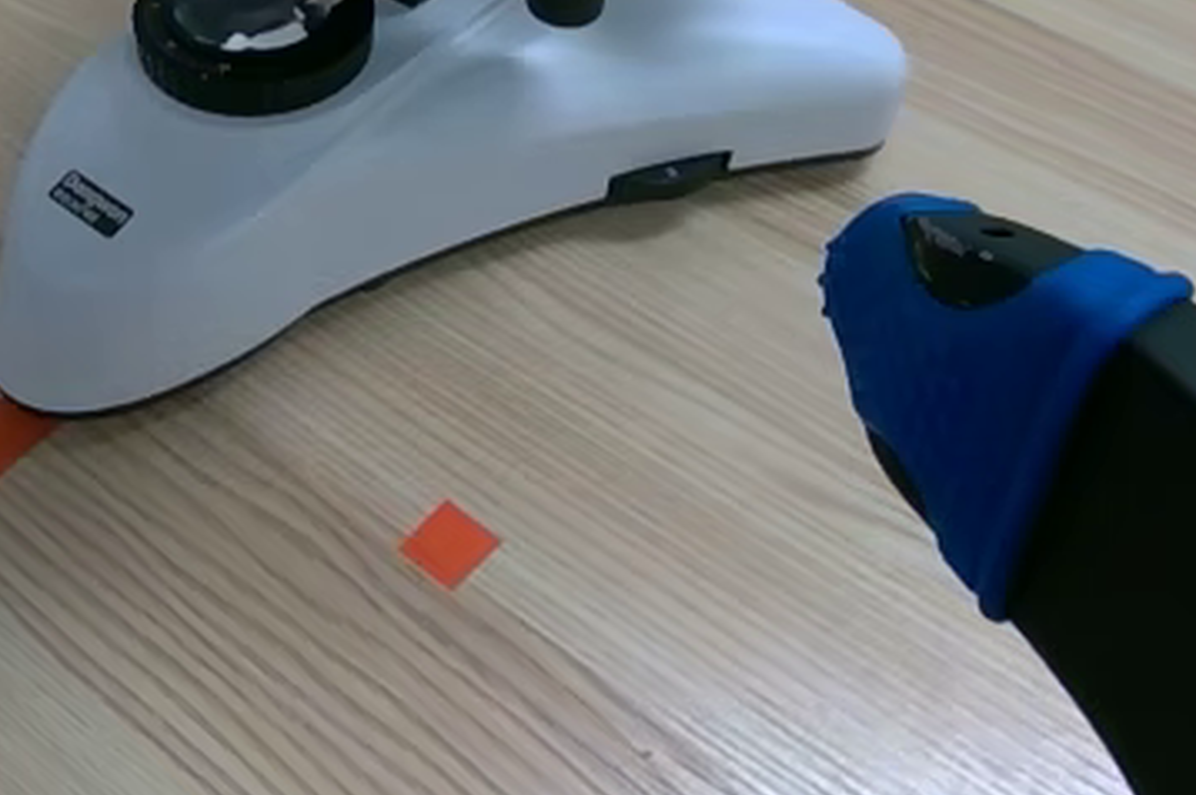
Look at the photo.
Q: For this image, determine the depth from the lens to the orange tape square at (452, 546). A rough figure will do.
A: Approx. 340 mm.
